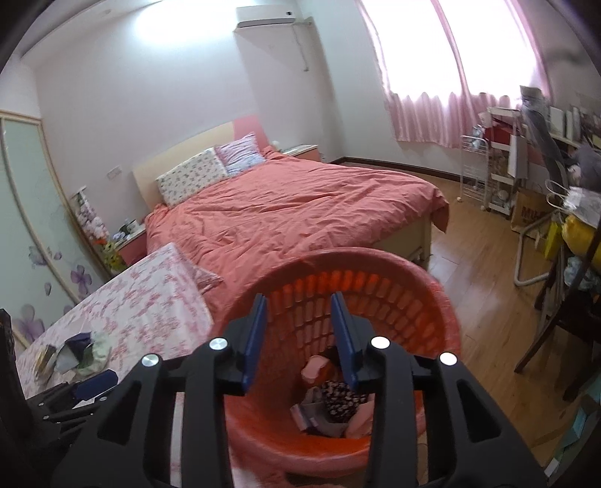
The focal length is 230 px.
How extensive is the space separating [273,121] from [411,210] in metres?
2.233

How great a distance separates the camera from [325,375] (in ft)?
1.203

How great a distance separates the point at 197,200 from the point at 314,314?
1828mm

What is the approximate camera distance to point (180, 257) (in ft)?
1.649

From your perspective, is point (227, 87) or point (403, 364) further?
point (227, 87)

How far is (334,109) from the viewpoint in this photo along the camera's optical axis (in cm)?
279.1

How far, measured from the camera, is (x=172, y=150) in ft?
6.465

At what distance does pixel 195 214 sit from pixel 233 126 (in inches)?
48.73

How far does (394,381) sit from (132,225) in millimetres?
2567

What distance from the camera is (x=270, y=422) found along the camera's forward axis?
241 mm

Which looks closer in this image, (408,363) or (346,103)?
(408,363)

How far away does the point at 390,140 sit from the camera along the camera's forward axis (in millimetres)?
2345

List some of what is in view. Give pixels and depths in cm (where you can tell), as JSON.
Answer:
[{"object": "dark chair", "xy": [564, 308]}, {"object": "wooden floor", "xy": [485, 278], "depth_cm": 94.1}, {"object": "wardrobe", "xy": [26, 210]}]

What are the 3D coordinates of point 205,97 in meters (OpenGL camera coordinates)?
(-1.025, 1.613, -1.990)

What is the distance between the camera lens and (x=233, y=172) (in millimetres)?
2141

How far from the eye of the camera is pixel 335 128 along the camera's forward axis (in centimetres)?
295.2

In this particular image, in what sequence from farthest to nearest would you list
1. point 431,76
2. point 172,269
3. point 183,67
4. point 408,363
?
point 183,67 → point 431,76 → point 172,269 → point 408,363

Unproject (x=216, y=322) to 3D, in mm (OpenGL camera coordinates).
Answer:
(-104, -97, -266)
